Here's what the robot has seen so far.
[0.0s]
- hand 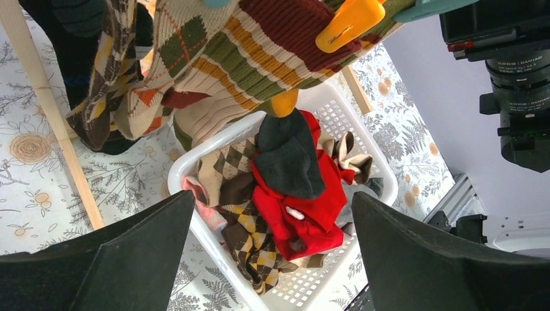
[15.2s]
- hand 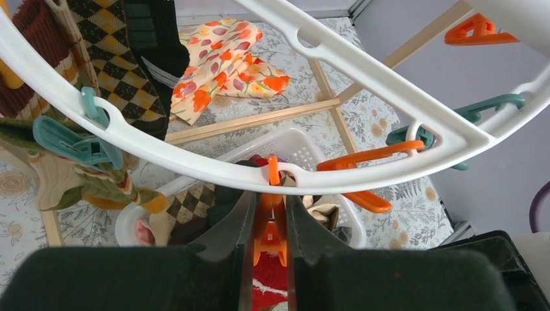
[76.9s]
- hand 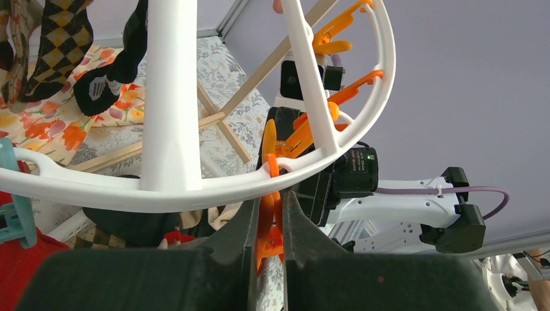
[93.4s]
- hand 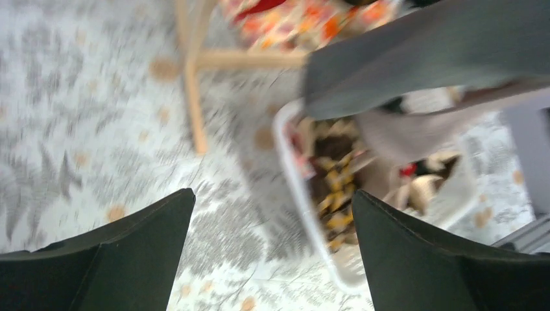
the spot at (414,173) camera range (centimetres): 45.4
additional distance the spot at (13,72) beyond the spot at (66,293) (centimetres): 27.0
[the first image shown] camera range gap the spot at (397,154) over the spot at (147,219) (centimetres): 62.0
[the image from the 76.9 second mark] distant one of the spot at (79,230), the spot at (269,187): spot at (79,230)
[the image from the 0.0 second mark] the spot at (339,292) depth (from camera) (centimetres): 51.6
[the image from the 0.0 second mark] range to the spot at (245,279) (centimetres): 32.9
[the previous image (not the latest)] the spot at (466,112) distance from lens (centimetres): 66.9
